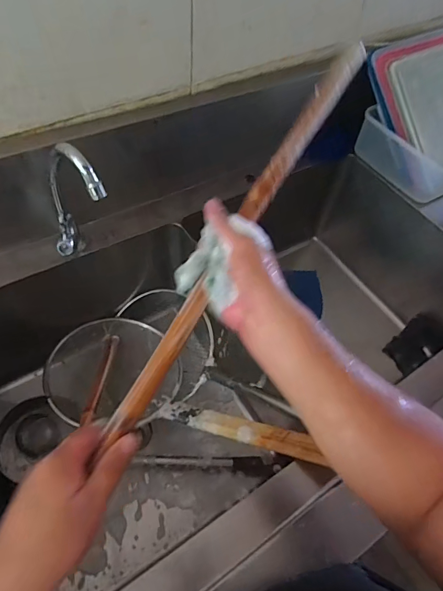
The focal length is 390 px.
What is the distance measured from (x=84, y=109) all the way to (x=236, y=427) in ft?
1.836

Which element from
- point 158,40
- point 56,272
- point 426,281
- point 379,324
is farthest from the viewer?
point 379,324

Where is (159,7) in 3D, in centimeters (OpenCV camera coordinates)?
(-9.3, -43.5, 58.7)

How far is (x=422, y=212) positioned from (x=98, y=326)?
735 millimetres

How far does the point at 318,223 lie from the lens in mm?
1102

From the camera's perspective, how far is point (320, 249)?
1.099 meters

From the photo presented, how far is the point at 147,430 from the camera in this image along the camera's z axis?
844 mm

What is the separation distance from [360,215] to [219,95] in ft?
1.628

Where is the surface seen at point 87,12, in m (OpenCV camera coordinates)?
(-0.188, -0.398, 0.548)

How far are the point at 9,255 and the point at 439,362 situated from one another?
28.72 inches

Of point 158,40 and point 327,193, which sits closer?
point 158,40

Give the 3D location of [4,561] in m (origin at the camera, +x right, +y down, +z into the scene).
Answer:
(-0.153, 0.188, 0.275)

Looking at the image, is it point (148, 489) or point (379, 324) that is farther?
point (379, 324)

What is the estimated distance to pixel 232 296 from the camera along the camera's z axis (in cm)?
38.3

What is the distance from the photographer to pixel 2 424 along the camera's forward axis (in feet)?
2.451

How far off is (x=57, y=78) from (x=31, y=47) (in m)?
0.050

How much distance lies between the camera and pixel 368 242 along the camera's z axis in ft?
3.354

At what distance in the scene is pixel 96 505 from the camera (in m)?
0.314

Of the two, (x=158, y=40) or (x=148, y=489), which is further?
(x=148, y=489)

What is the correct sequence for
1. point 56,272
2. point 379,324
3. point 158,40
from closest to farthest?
1. point 158,40
2. point 56,272
3. point 379,324

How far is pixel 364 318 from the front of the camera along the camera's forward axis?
1.069 metres

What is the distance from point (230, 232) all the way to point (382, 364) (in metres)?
0.826

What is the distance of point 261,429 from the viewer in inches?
22.74
